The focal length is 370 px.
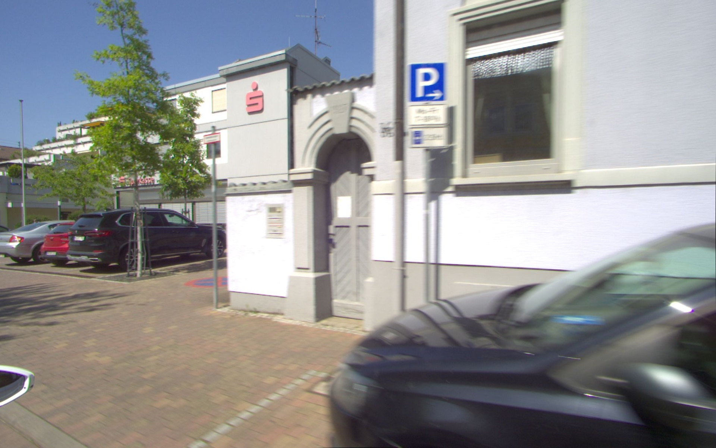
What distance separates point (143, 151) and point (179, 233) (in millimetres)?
2924

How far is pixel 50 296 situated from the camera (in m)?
7.02

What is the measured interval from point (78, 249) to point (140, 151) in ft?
10.4

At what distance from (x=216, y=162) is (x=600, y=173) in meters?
21.9

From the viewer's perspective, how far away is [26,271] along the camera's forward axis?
10338 mm

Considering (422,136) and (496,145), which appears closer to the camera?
(422,136)

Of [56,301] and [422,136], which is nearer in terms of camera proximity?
[422,136]

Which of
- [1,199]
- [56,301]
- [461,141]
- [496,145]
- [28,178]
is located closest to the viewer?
[461,141]

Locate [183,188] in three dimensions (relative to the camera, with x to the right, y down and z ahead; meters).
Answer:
(-7.38, -1.71, 15.43)

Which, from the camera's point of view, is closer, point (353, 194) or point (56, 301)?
point (353, 194)

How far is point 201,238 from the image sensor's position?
41.3ft

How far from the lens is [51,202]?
3426 centimetres

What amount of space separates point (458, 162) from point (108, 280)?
857cm

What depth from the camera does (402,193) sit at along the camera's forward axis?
4.40m

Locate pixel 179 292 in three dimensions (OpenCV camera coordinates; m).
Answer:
(-3.58, 1.17, 7.31)

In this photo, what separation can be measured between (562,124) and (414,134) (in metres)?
1.55

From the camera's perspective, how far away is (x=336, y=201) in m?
5.52

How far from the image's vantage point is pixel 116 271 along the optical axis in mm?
10031

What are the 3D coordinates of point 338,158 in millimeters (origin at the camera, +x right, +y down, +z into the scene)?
(-304, -1047, 5498)

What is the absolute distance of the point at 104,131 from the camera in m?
8.79

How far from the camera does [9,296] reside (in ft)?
23.3

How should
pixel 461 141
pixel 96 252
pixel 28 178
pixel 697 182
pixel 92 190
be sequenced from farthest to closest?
pixel 28 178 → pixel 92 190 → pixel 96 252 → pixel 461 141 → pixel 697 182

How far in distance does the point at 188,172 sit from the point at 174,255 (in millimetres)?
4003
